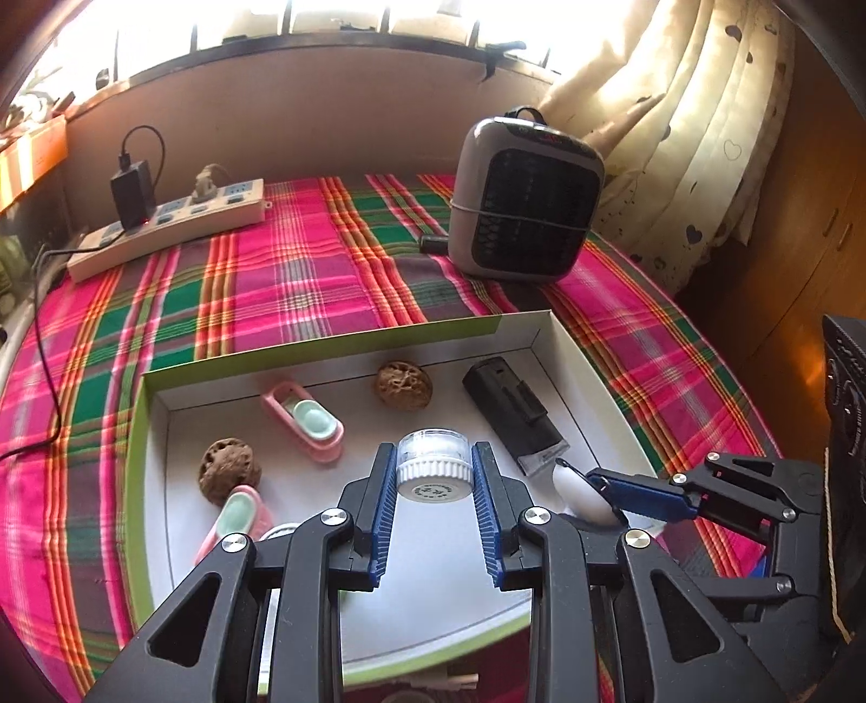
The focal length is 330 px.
(1) For a two-finger grasp, how wide is the white ribbed cap?
[a] 0.012 m [b] 0.025 m [c] 0.051 m
Solution: b
(2) If I'm looking through this camera, how far away is the grey fan heater?
[a] 0.449 m [b] 0.210 m [c] 0.098 m [d] 0.046 m
Solution: b
(3) For the log: distance between the white ribbed cap at (433, 463) and the grey fan heater at (528, 198)?
[a] 0.128 m [b] 0.198 m [c] 0.083 m
Solution: b
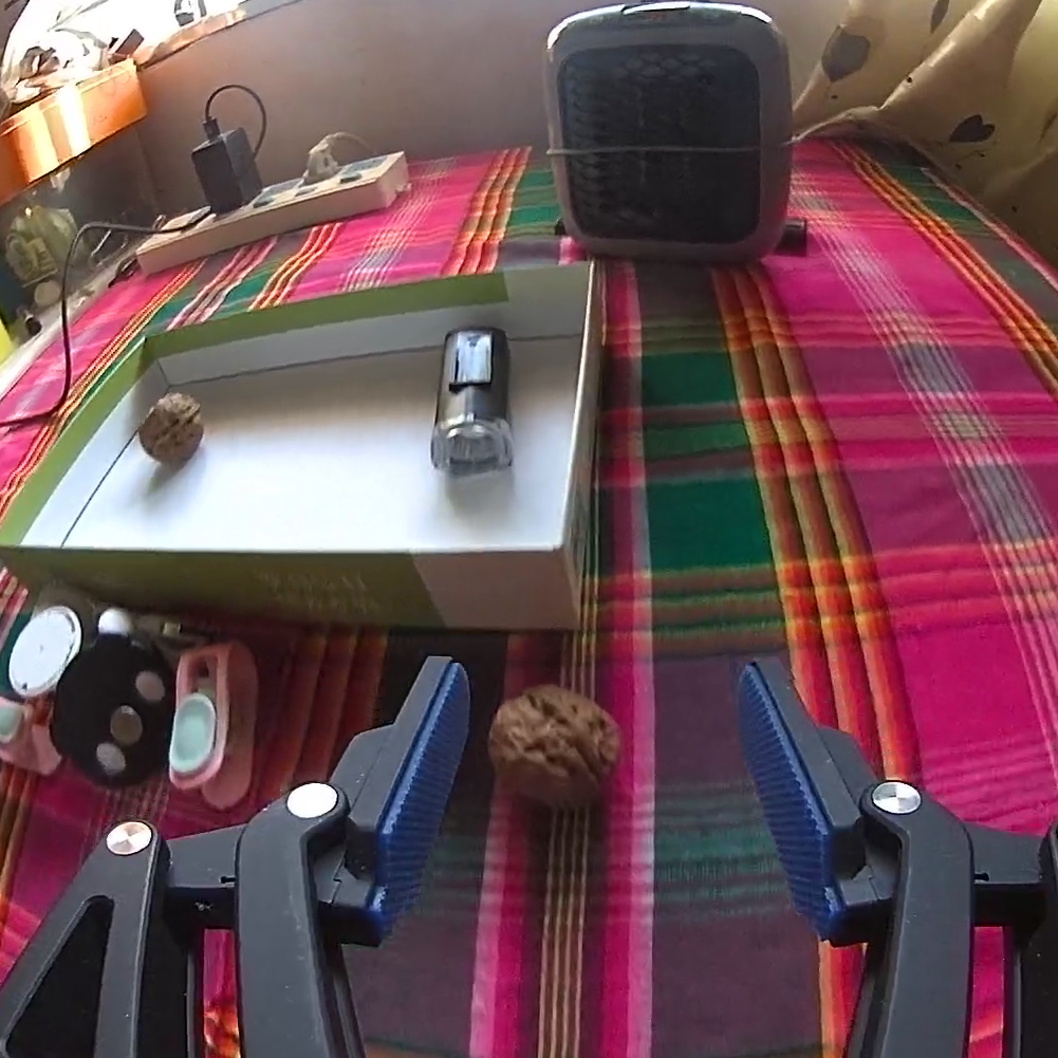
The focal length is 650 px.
(4) For a two-finger grasp, how wide is the wrinkly brown walnut?
[a] 0.018 m [b] 0.028 m [c] 0.007 m [d] 0.011 m
Solution: b
(5) If I'm looking through this camera, how far away is the wrinkly brown walnut?
[a] 0.131 m [b] 0.192 m [c] 0.090 m [d] 0.280 m
Solution: a
(6) For the log: distance between the black flashlight at (472, 406) and the shallow white-and-green cardboard box at (497, 586)?
[a] 0.156 m [b] 0.075 m
Solution: b
